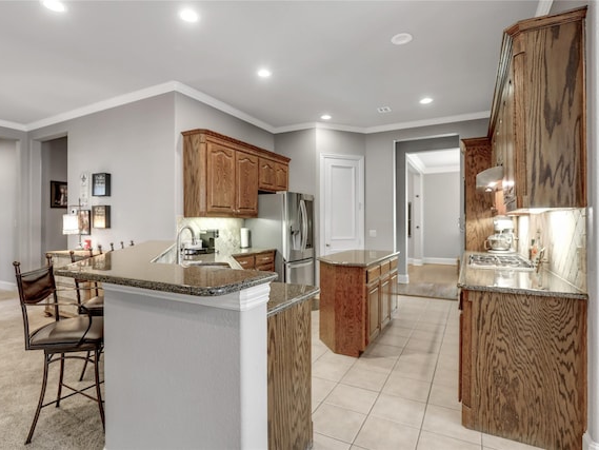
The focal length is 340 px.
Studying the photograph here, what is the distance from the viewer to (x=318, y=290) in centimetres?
183

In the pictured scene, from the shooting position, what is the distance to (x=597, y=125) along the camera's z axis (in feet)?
5.47

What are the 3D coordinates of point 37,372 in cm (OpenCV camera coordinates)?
(-219, 123, 278)

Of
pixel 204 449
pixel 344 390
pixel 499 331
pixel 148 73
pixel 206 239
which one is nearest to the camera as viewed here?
pixel 204 449

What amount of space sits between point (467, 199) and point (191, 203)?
364 cm

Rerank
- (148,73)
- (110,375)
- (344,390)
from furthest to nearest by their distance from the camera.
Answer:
(148,73)
(344,390)
(110,375)

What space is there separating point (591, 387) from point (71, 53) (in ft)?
15.3

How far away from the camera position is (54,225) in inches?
234

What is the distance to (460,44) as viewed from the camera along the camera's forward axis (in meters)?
3.20

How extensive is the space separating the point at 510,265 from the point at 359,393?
5.94ft

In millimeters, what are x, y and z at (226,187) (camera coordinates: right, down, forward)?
(-943, -489, 4357)

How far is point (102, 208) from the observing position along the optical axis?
4484mm

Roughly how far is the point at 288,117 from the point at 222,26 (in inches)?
99.4

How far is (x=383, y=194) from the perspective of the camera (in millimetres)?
5955

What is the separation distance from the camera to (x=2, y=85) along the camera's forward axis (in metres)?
3.97

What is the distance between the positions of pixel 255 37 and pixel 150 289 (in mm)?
2573

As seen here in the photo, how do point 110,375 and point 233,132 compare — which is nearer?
point 110,375

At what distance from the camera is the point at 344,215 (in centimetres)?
591

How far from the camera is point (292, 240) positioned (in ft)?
16.0

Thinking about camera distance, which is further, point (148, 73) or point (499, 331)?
point (148, 73)

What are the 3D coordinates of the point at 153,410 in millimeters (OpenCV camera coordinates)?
(-640, 809, 1464)

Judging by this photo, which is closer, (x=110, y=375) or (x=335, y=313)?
(x=110, y=375)

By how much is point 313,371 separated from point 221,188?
2.47 meters
